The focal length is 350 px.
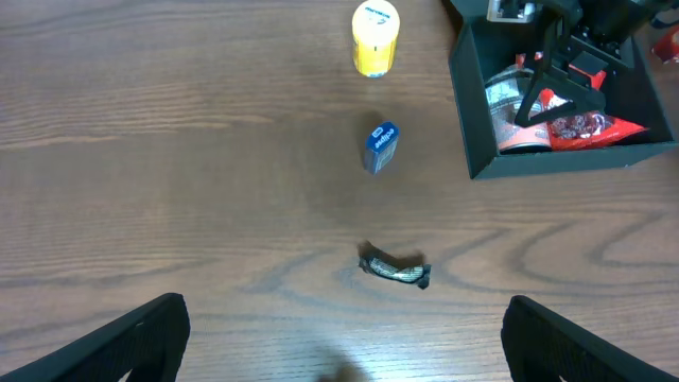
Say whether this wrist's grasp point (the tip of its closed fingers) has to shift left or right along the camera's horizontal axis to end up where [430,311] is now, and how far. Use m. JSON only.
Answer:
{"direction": "right", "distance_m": 0.104}

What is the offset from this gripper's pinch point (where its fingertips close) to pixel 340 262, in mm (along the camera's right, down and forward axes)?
(-1, 53, 324)

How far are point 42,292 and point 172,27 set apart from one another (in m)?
0.409

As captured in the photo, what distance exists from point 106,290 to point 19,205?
0.585 feet

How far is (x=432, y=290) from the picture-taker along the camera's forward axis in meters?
0.407

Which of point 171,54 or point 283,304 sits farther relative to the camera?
point 171,54

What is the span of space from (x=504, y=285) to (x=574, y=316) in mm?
83

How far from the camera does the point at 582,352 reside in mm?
63

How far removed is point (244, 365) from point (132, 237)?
21.6 cm

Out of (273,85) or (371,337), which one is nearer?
(371,337)

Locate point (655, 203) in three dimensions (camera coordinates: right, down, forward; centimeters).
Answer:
(39.1, 1.5, 42.6)

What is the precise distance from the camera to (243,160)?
0.461 metres

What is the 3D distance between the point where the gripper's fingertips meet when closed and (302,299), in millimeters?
331

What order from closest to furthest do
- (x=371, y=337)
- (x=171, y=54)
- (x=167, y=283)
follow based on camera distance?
(x=371, y=337)
(x=167, y=283)
(x=171, y=54)

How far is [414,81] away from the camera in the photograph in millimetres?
486

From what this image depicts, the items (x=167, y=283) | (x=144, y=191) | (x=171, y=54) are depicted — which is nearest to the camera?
(x=167, y=283)

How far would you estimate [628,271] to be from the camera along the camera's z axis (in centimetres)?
40.4

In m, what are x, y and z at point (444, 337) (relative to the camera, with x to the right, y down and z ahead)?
(0.117, 0.168, 0.392)

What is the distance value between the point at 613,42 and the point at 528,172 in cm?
16.9

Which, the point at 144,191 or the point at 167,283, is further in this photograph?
the point at 144,191

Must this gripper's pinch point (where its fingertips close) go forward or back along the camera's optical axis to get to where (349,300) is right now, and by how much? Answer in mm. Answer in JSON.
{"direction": "forward", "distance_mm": 312}

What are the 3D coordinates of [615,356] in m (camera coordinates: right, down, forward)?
(0.049, 0.029, 0.061)

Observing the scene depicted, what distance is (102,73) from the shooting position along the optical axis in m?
0.509

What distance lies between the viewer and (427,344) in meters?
0.391

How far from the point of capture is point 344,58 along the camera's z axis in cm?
50.0

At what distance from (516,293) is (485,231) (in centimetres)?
7.8

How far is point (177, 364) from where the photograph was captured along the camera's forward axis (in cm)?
9.3
